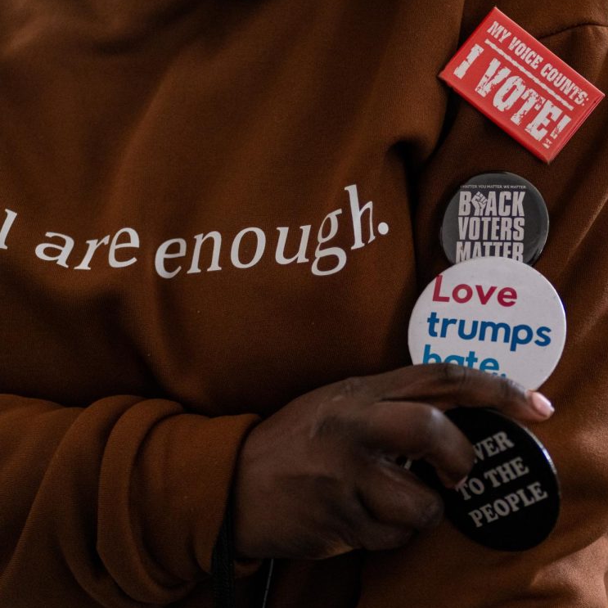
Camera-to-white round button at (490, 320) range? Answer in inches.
21.4 inches
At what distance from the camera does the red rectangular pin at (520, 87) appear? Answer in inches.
21.9 inches
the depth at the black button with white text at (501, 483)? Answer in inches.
20.8 inches
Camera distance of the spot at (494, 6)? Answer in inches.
22.5 inches
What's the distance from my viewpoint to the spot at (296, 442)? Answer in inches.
21.0 inches
